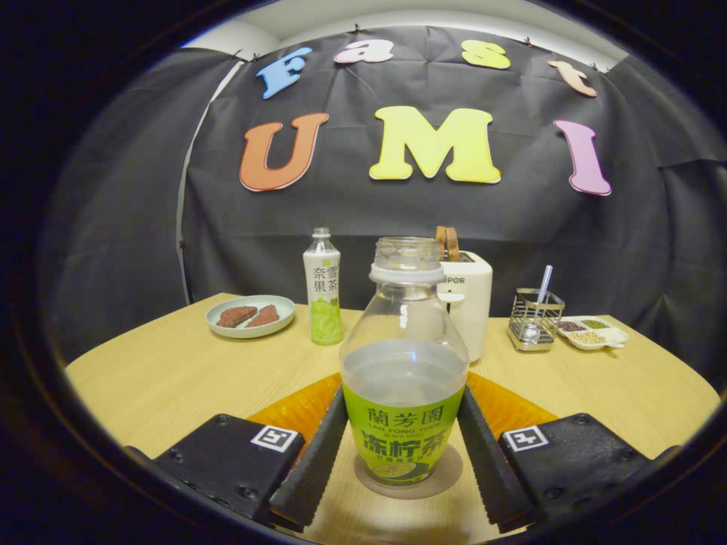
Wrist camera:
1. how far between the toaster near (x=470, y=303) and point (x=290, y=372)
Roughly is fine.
281 millimeters.
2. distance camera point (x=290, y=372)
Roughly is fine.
323 millimeters.
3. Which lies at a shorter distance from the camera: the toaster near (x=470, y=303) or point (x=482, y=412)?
Point (x=482, y=412).
